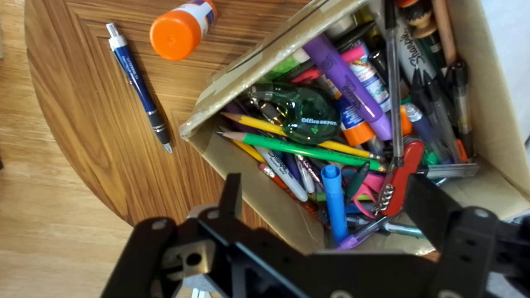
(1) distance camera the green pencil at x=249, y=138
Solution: around 25.6 cm
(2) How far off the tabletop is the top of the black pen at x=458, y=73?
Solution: around 7.6 cm
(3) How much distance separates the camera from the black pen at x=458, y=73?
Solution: around 23.0 cm
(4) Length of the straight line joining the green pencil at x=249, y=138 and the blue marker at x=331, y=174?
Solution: around 8.2 cm
